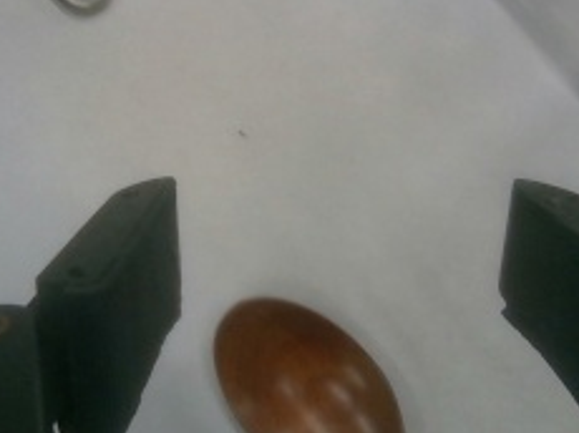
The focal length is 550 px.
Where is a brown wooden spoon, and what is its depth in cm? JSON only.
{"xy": [313, 396], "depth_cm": 15.4}
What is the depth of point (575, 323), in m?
0.081
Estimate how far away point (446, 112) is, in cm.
19.9
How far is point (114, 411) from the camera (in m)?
0.072
